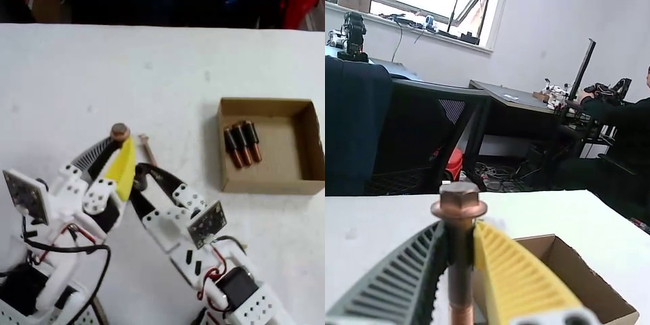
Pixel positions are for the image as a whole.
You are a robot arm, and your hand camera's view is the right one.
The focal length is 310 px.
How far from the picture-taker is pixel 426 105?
0.73m

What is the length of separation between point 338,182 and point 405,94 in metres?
0.24

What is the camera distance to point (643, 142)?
170.2 cm

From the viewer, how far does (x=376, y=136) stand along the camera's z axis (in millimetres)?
649

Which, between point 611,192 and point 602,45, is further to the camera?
point 602,45

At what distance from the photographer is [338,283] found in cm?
41.8

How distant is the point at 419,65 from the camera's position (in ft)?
8.95

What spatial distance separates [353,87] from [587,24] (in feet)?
10.57

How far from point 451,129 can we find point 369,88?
317 millimetres

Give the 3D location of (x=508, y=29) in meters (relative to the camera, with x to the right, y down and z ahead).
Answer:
(0.195, -1.260, 2.933)

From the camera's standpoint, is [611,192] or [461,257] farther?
[611,192]

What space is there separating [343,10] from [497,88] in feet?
4.59

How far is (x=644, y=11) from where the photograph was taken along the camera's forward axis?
9.894ft

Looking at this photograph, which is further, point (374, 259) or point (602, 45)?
point (602, 45)

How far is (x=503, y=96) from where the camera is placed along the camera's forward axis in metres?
2.56

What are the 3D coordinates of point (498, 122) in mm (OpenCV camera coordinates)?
(94, -364, 2760)

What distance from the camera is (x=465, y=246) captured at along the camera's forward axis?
118mm
